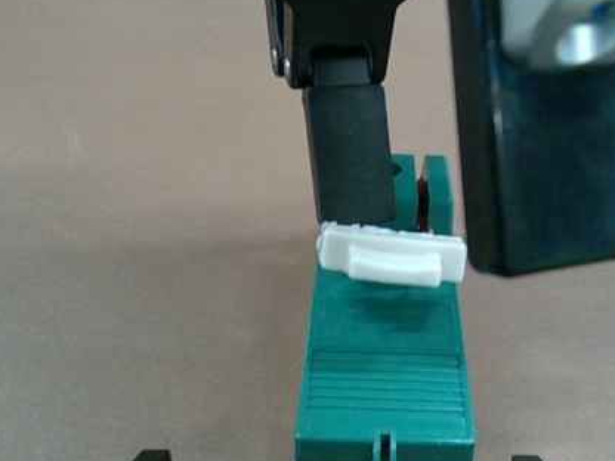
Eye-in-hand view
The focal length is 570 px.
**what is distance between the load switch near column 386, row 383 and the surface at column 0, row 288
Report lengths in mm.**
157 millimetres

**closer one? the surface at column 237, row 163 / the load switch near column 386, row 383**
The load switch near column 386, row 383

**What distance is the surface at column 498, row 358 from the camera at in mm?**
184 millimetres

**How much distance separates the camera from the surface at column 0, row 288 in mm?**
225 millimetres

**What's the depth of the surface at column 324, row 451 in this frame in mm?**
134 millimetres

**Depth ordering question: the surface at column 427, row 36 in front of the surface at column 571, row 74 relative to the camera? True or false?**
False

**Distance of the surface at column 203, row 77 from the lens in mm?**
373 millimetres

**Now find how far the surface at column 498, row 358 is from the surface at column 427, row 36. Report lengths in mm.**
304 millimetres

